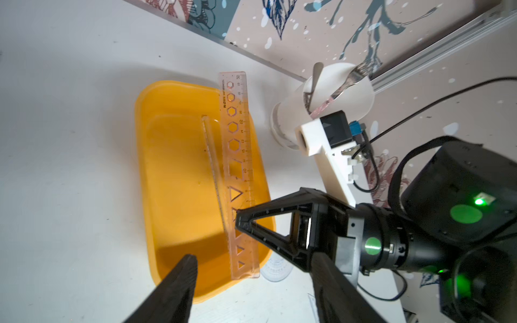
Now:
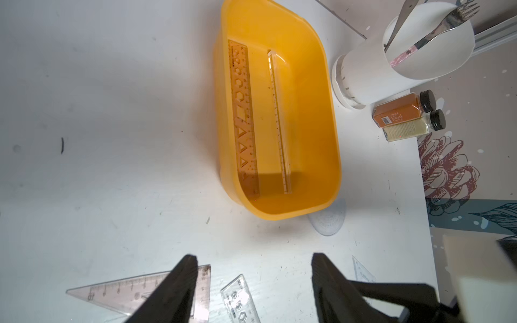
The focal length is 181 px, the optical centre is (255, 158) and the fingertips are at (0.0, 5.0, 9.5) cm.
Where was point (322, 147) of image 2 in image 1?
[257, 201]
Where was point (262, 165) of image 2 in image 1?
[202, 229]
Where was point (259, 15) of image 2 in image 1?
[182, 95]
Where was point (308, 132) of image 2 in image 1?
[246, 187]
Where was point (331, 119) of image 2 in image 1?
[262, 174]
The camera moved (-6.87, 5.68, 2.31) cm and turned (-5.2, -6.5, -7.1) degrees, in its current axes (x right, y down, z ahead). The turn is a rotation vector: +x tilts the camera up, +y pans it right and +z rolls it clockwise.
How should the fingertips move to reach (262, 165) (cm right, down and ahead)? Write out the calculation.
Match in image 1: (202, 229)
Lens distortion: small
Without the rotation = (202, 229) rotated by (5.2, 6.5, 7.1) degrees = (218, 204)
Parallax in x = 218 − 262 = -44 px
Pixels from centre = 218 − 255 = -37 px
Depth = (focal length × move right − pixels from centre × move ahead) / parallax = (181 × (-6.87) − (-37) × 2.31) / (-44) = (-1243.47 − (-85.47)) / (-44) = -1158 / (-44) = 26.3 cm
Right of the camera = (x − centre x) × depth / focal length = (262 − 255) × 26.3 / 181 = 1.0 cm
Down from the camera = (y − centre y) × depth / focal length = (165 − 158) × 26.3 / 181 = 1.0 cm
From the fingertips = (right, down, depth) − fingertips = (1.0, 1.0, 26.3) − (0.0, 5.0, 9.5) = (1.0, -4.0, 16.8) cm
Between the fingers? no
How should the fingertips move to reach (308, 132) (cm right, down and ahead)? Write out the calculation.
Match in image 1: (246, 187)
Lens distortion: small
Without the rotation = (246, 187) rotated by (5.2, 6.5, 7.1) degrees = (264, 170)
Parallax in x = 264 − 308 = -44 px
Pixels from centre = 264 − 255 = 9 px
Depth = (focal length × move right − pixels from centre × move ahead) / parallax = (181 × (-6.87) − 9 × 2.31) / (-44) = (-1243.47 − 20.79) / (-44) = -1264.26 / (-44) = 28.7 cm
Right of the camera ≈ 8.4 cm
Down from the camera ≈ -3.8 cm
From the fingertips = (right, down, depth) − fingertips = (8.4, -3.8, 28.7) − (0.0, 5.0, 9.5) = (8.4, -8.8, 19.2) cm
Between the fingers? no
